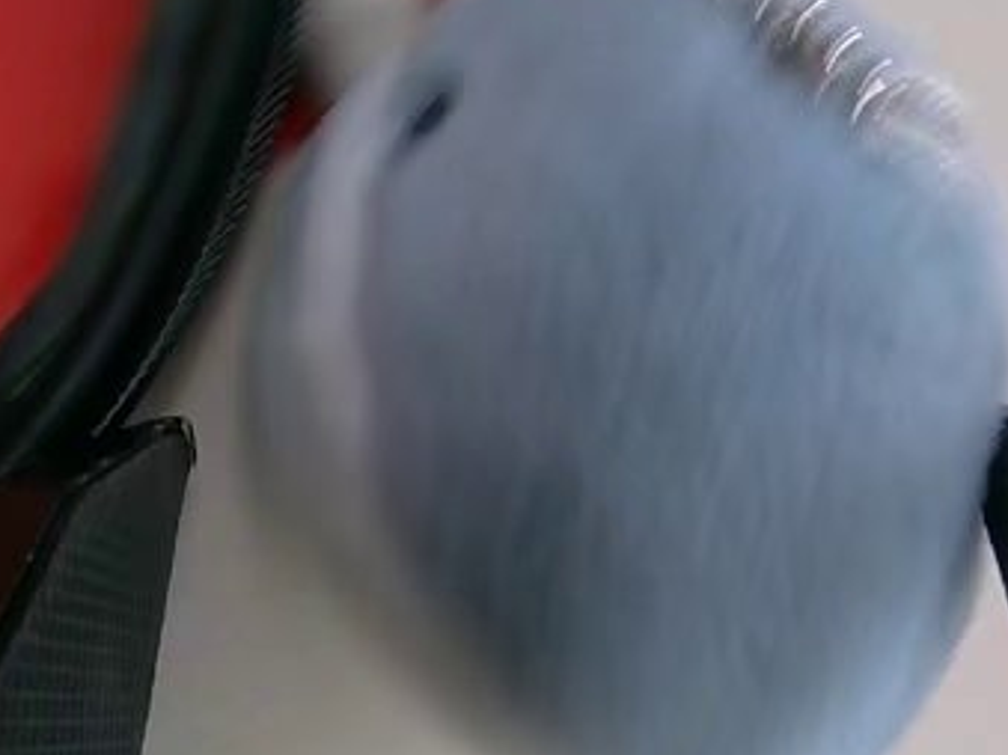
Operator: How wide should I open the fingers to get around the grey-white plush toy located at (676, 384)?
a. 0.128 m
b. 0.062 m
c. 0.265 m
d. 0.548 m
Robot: b. 0.062 m
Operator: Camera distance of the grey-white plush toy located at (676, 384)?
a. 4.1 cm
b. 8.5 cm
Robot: b. 8.5 cm
